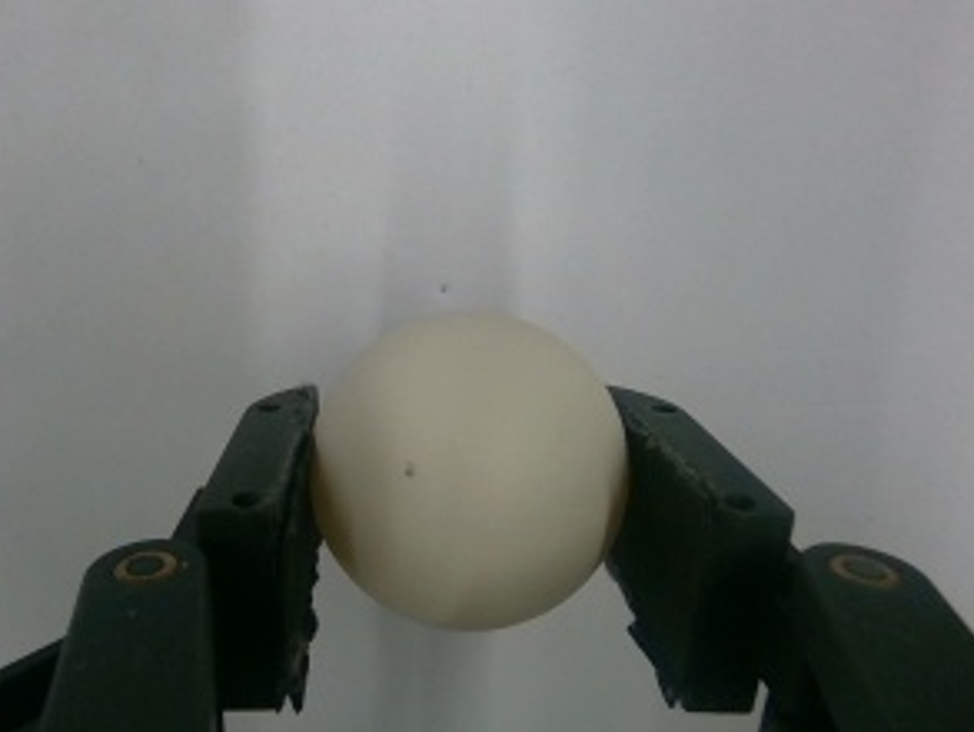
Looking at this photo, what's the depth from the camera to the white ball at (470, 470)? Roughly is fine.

The depth is 7 cm.

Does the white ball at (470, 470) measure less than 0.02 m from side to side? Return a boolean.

false

